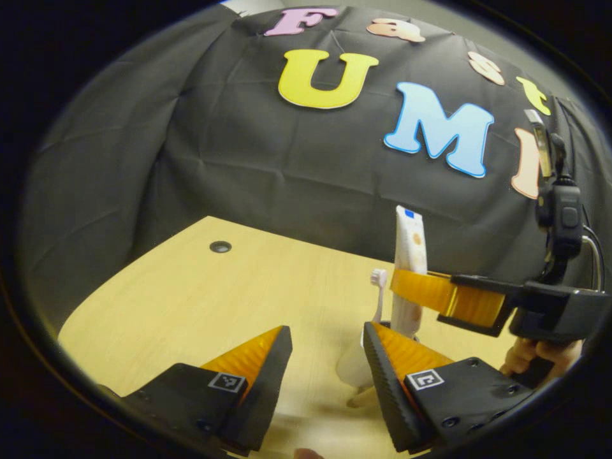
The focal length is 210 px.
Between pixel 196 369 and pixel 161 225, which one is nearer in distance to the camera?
pixel 196 369

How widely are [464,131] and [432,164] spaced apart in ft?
0.696

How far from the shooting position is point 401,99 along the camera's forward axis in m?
0.484

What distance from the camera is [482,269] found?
608 mm

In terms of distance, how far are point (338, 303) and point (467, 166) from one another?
2.149 feet

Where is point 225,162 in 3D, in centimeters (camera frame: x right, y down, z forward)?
(-28.7, -26.8, 65.2)

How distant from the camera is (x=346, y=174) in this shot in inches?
23.97

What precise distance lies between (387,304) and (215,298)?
37.4 centimetres

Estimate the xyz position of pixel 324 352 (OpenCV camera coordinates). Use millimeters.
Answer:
(25, 221, 268)

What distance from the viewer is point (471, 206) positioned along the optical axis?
0.553m

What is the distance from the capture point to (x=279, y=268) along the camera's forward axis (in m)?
0.484

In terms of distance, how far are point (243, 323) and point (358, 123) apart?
25.93 inches

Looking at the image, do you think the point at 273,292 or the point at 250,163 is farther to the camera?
the point at 250,163

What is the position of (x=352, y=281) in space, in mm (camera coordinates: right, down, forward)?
(115, 146, 480)

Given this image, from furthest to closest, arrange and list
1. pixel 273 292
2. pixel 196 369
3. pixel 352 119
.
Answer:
pixel 352 119 → pixel 273 292 → pixel 196 369

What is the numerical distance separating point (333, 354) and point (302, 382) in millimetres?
79

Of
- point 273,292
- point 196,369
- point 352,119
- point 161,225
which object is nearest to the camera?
point 196,369

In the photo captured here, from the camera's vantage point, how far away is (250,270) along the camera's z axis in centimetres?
45.2

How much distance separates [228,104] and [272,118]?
0.207 meters

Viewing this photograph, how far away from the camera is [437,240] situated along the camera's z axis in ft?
2.029

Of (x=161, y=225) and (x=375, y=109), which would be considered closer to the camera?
(x=375, y=109)

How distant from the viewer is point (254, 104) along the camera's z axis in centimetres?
56.4

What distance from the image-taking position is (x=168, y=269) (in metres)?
0.372
